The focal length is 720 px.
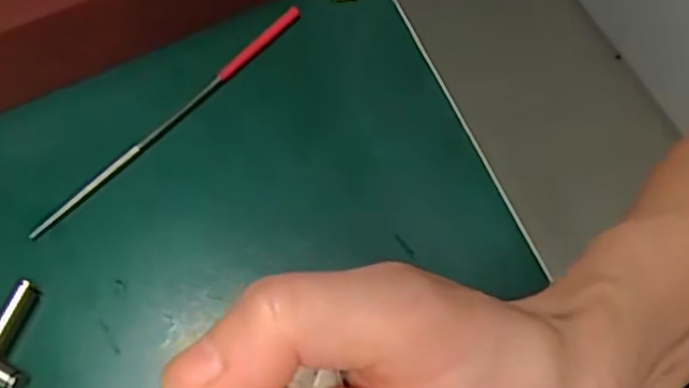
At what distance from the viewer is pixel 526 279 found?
9.71 inches

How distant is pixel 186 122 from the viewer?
27.9 cm

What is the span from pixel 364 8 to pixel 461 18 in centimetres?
40.5

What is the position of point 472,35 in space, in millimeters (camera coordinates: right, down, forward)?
(125, -155, 704)

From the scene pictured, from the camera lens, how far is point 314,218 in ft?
0.86

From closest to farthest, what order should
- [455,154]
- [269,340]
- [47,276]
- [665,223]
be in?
[269,340]
[665,223]
[47,276]
[455,154]

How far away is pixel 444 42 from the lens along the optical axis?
2.398 ft

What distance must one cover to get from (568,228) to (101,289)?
2.304ft

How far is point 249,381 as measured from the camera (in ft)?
0.43

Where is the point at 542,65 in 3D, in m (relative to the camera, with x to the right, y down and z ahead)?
(0.197, -0.127, 0.712)

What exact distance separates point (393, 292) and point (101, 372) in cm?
13.5

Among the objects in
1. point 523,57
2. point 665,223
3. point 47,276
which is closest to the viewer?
point 665,223

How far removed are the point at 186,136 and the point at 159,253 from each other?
5.0 cm

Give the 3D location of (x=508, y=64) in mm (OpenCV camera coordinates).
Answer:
(165, -130, 720)

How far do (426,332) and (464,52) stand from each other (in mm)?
622

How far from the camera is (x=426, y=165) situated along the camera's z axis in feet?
0.90

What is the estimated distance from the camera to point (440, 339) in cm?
13.7

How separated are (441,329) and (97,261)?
0.498 ft

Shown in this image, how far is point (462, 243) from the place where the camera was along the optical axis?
0.835ft

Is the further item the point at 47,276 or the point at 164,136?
the point at 164,136

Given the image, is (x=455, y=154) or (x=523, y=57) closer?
(x=455, y=154)

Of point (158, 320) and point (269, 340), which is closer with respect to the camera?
point (269, 340)

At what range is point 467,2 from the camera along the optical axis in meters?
0.67
